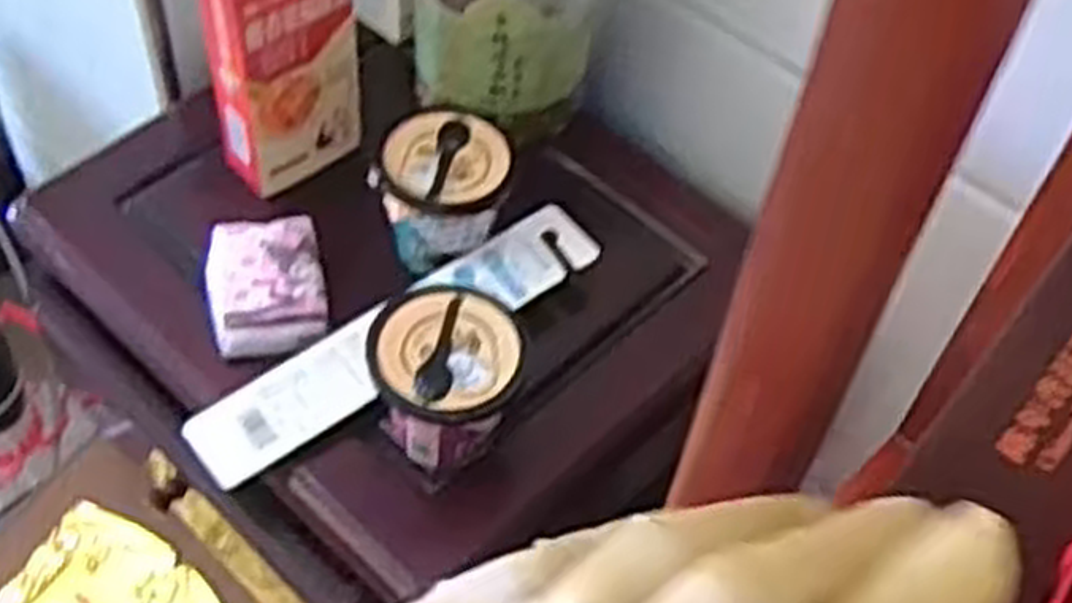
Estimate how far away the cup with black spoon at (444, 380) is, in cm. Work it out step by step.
Edges: (444, 285), (444, 478)
Actual size across the line of sight ≈ 9.1 cm
Size in the image = 478 - 285 = 193 px
Focal length ≈ 1250 px
Distance = focal length · actual size / size in the image = 1250 · 9.1 / 193 = 58.9 cm
